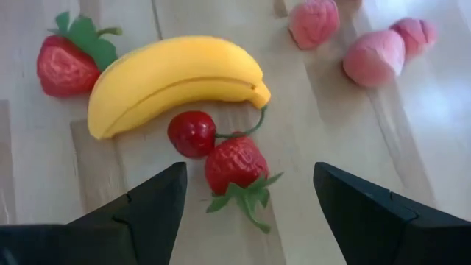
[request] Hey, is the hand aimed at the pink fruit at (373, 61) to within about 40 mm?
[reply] No
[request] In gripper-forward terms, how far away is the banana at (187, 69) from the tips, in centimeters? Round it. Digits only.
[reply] 2
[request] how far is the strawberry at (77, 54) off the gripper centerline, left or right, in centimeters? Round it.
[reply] left by 9
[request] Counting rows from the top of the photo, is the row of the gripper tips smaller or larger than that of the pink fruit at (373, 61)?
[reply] Larger
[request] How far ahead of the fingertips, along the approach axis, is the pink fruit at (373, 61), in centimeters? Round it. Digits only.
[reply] 4
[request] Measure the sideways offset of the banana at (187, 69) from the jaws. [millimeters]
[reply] left by 34
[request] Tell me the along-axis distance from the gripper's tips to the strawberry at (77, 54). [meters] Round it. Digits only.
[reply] 0.03
